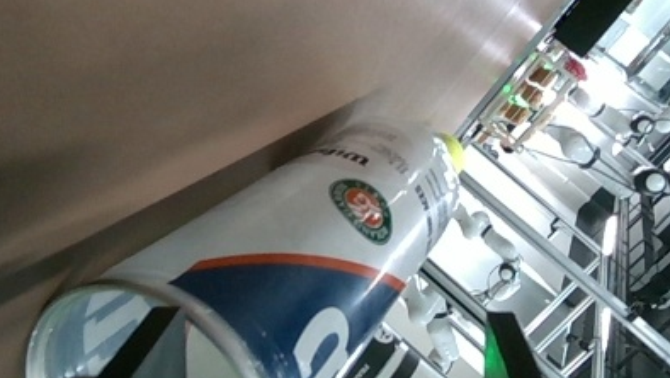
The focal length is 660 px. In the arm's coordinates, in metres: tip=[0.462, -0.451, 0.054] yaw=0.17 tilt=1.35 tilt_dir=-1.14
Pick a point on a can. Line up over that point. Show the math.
Can: pixel (289, 273)
Where the gripper would land: (280, 309)
Error right in the picture ≈ 0.008 m
Error up in the picture ≈ -0.009 m (as if seen from straight overhead; perspective puts the point's pixel above the landing spot)
Picture right, in the arm's axes = (cos(yaw), sin(yaw)) = (cos(0.17), sin(0.17)) = (0.986, 0.169)
Picture up, in the arm's axes = (-sin(yaw), cos(yaw)) = (-0.169, 0.986)
Move = error right × picture right + error up × picture up = 0.008 × (0.986, 0.169) + (-0.009) × (-0.169, 0.986) = (0.009, -0.008) m
New position = tip + move = (0.462, -0.451) + (0.009, -0.008) = (0.471, -0.459) m
Length of the move = √(0.009² + (-0.008)²) = 0.012 m
Lined up before moving (within 0.02 m)? 0.012 < 0.02, so yes
